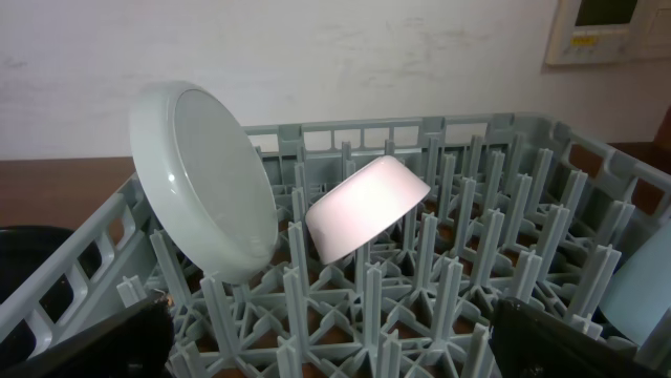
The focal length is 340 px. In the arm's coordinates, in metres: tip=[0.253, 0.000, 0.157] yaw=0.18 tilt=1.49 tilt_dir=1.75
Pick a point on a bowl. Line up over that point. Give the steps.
Bowl: pixel (361, 205)
Going straight down, the gripper lands: below the picture
Offset right in the picture ≈ 0.018 m
Offset up in the picture ≈ 0.161 m
Picture right, in the arm's axes = (cos(yaw), sin(yaw)) = (cos(0.18), sin(0.18)) = (0.984, 0.179)
Picture up, in the arm's axes = (-sin(yaw), cos(yaw)) = (-0.179, 0.984)
Move = offset right · picture right + offset up · picture up = 0.018 · (0.984, 0.179) + 0.161 · (-0.179, 0.984) = (-0.011, 0.162) m
Target = tip + move = (0.253, 0.000) + (-0.011, 0.162) = (0.242, 0.162) m
Length of the move = √((-0.011)² + 0.162²) = 0.162 m
Lined up before moving (within 0.02 m)? 0.162 ≥ 0.02, so no
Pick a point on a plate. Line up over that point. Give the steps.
Plate: pixel (204, 189)
Going straight down, the gripper lands: below the picture
Offset right in the picture ≈ -0.093 m
Offset up in the picture ≈ 0.144 m
Picture right, in the arm's axes = (cos(yaw), sin(yaw)) = (cos(0.18), sin(0.18)) = (0.984, 0.179)
Picture up, in the arm's axes = (-sin(yaw), cos(yaw)) = (-0.179, 0.984)
Move = offset right · picture right + offset up · picture up = -0.093 · (0.984, 0.179) + 0.144 · (-0.179, 0.984) = (-0.117, 0.125) m
Target = tip + move = (0.253, 0.000) + (-0.117, 0.125) = (0.136, 0.125) m
Length of the move = √((-0.117)² + 0.125²) = 0.171 m
Lined up before moving (within 0.02 m)? 0.171 ≥ 0.02, so no
